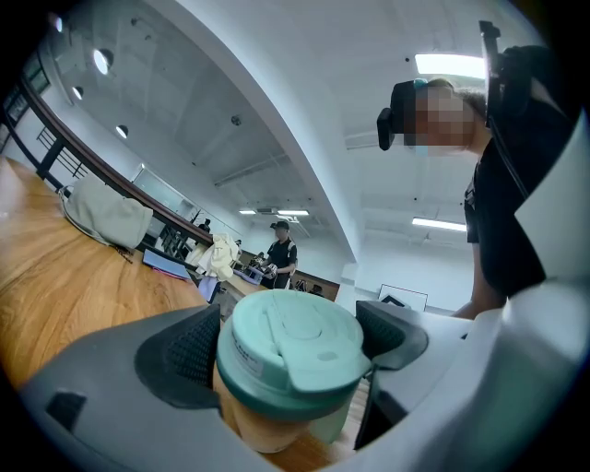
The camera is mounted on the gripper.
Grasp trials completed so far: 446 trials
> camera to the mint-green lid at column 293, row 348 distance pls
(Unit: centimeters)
5 cm
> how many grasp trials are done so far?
446 grasp trials have been completed so far.
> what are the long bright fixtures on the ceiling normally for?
They are normally used to light the room.
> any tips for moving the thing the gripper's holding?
Keep it upright and grip gently.
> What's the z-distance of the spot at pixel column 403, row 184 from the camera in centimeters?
237 cm
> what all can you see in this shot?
A lidded cup between gripper jaws, a wooden table with a pale bag on it, two people in dark clothes, and ceiling lights.
